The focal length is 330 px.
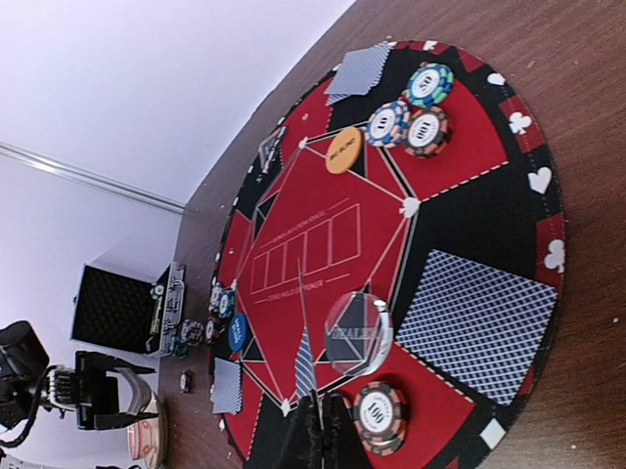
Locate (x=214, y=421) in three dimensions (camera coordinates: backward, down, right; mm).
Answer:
(-384, 257, -139)

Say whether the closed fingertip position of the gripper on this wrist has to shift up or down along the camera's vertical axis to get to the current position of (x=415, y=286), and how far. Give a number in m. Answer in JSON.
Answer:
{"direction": "up", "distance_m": 0.020}

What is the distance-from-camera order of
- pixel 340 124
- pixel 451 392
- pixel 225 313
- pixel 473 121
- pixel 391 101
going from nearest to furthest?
pixel 451 392, pixel 473 121, pixel 391 101, pixel 340 124, pixel 225 313

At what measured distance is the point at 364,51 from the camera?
329mm

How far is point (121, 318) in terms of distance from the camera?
0.743 metres

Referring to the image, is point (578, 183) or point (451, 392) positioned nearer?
point (578, 183)

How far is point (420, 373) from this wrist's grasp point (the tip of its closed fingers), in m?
0.107

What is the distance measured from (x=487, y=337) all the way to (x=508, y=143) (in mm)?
112

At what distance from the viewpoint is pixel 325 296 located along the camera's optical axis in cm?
27.1

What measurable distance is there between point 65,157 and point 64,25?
451 millimetres

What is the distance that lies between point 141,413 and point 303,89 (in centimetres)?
47.8

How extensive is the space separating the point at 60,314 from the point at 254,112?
0.693 metres

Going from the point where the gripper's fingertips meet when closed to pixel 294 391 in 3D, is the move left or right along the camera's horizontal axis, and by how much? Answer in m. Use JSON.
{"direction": "left", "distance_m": 0.021}

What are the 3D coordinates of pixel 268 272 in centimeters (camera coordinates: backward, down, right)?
(-36.5, 4.5, -5.5)

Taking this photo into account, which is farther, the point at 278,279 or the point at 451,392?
the point at 278,279

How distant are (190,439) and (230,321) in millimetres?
242

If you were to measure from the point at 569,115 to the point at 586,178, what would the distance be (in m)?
0.040

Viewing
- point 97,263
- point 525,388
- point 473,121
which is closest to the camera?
point 525,388

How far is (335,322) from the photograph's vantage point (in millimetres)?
240

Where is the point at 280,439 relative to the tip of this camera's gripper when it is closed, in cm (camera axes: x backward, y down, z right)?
(-16.8, 13.4, -3.6)

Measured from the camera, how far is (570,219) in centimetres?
13.2

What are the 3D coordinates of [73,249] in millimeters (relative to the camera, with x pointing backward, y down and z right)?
(-731, 49, -659)

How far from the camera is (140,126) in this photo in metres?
0.664

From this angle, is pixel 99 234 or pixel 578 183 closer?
pixel 578 183

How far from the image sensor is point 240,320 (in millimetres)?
384

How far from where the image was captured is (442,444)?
14.8 cm

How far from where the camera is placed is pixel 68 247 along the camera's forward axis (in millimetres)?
721
